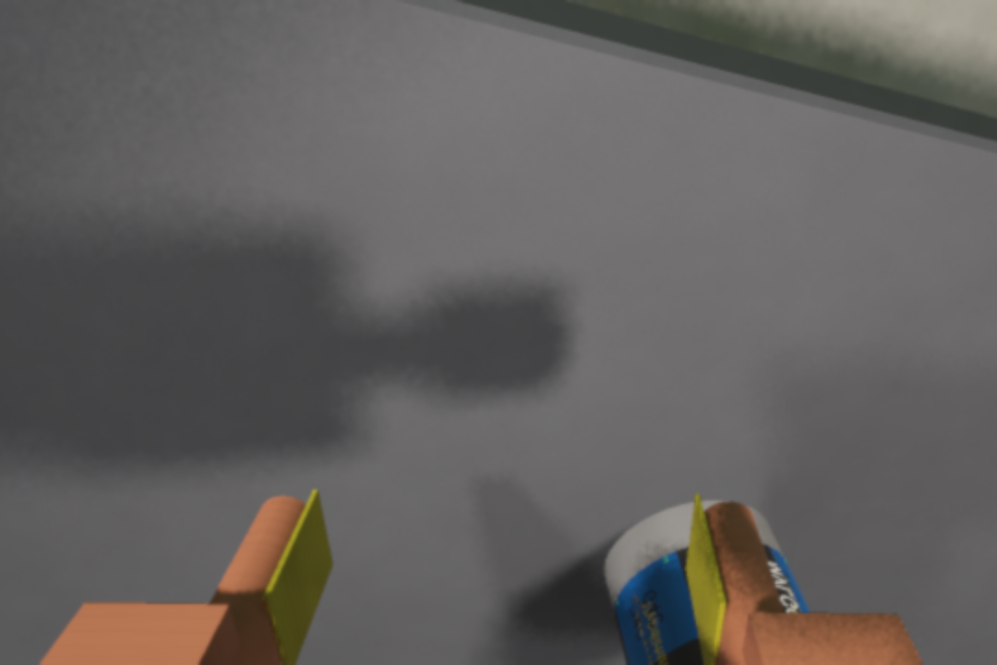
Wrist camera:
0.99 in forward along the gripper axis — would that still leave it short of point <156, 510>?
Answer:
yes
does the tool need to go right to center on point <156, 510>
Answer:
no
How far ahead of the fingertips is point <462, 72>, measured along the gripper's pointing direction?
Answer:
about 46 mm
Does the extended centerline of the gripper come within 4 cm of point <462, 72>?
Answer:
no
